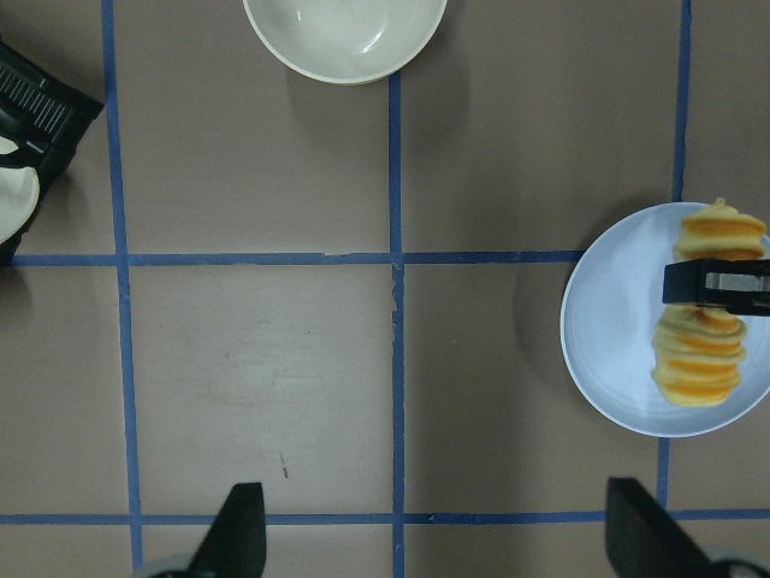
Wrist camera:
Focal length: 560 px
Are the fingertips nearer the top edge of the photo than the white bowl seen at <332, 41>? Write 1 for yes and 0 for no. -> 0
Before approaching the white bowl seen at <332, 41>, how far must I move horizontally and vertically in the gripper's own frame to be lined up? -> 6.1 centimeters to the left, then 22.7 centimeters up
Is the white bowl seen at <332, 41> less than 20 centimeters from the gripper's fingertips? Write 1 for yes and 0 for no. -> 0
